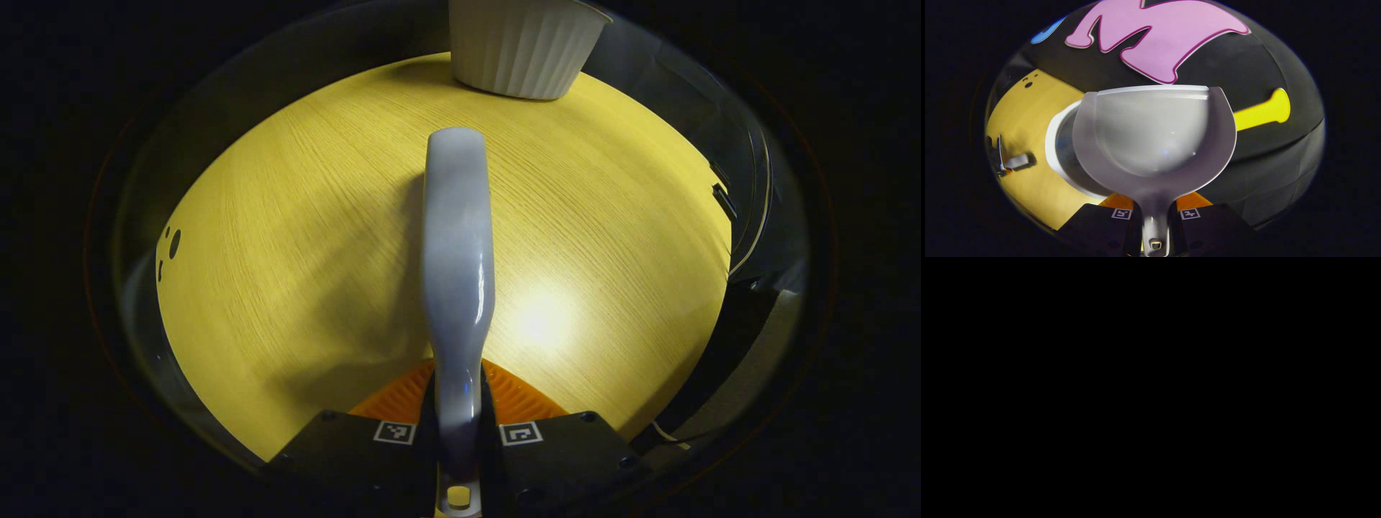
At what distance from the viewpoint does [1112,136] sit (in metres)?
0.140

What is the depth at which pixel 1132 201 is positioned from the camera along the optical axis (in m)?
0.086

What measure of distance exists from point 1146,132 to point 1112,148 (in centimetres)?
5.0

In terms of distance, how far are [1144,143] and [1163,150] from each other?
25 millimetres

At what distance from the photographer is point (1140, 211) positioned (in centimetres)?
7.2

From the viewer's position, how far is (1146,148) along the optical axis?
5.45 inches

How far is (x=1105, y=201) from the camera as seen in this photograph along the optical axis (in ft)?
0.261

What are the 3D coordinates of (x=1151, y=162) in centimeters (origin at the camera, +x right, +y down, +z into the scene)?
(-0.3, 4.3, 13.5)

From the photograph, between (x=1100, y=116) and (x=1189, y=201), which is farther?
(x=1100, y=116)

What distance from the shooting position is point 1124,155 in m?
0.137

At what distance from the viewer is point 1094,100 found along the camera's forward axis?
140 mm

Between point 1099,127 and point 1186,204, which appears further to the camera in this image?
point 1099,127

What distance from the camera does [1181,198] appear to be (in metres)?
0.086

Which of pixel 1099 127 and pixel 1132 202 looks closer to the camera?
pixel 1132 202

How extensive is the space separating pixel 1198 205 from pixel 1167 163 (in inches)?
2.79

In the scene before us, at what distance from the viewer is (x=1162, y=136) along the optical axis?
140mm

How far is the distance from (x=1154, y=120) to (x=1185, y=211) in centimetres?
11.5

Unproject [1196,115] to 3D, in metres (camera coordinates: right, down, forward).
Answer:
(0.055, -0.024, 0.140)

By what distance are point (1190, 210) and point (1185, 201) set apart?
1.8cm

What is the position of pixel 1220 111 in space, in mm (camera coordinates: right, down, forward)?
(88, -30, 131)

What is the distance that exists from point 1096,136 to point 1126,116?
0.051 m
